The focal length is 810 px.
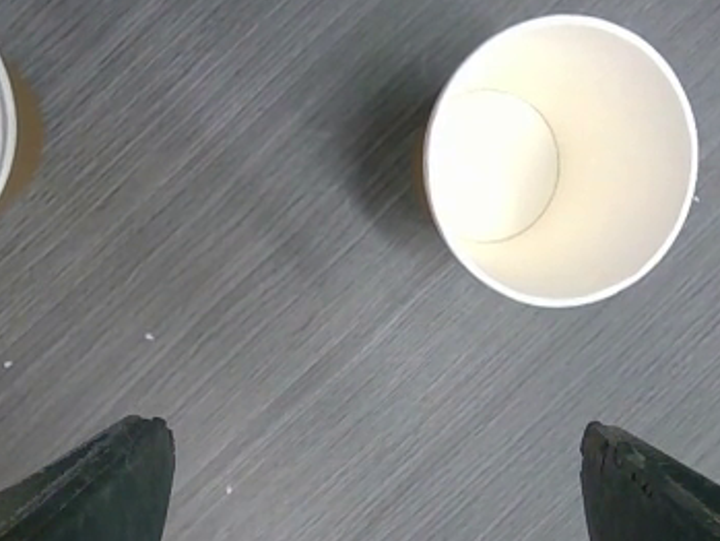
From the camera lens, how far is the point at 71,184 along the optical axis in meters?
0.319

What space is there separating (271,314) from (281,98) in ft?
0.283

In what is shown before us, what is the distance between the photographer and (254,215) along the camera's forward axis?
32.9 cm

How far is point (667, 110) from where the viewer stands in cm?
25.5

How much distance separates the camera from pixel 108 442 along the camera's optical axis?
0.126 m

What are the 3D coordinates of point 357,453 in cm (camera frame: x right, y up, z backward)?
(-0.1, -7.9, -34.5)

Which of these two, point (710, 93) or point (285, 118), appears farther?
point (710, 93)

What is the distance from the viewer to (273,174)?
0.328 metres

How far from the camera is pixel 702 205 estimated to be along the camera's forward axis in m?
0.353

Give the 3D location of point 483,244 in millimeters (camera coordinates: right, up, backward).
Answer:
(51, 10, -332)

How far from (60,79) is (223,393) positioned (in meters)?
0.136

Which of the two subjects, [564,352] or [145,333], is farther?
[564,352]

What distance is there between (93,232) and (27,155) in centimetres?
4.7

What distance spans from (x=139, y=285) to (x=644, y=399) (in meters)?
0.226

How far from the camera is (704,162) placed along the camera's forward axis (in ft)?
1.152

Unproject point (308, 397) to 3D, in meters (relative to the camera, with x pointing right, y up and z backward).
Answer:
(-0.022, -0.054, -0.340)

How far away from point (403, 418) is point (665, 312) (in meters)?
0.127

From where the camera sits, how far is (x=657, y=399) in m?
0.361

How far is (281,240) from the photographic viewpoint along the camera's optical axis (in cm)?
33.1

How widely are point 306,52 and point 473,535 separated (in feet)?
0.719

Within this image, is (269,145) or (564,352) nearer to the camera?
(269,145)
